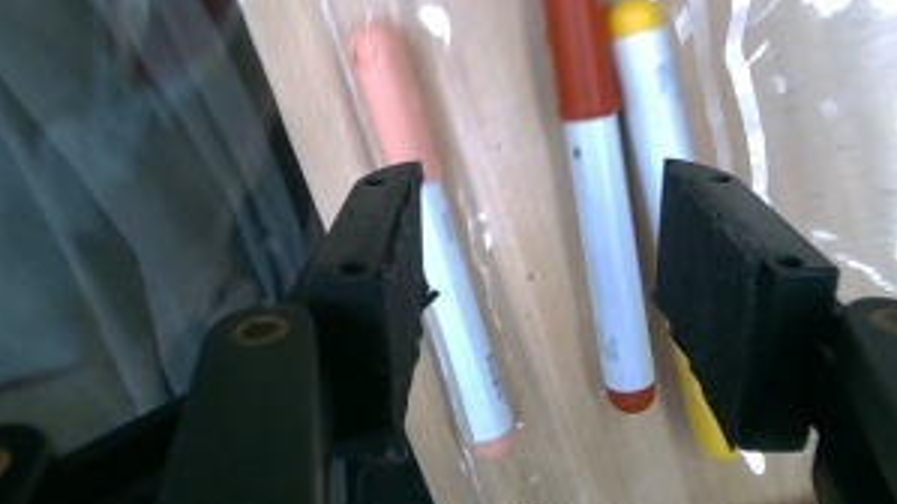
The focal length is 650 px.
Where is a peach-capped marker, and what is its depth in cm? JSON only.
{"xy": [376, 49], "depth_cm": 17.9}
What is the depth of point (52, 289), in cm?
21.0
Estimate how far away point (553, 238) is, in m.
0.196
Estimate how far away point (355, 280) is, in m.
0.072
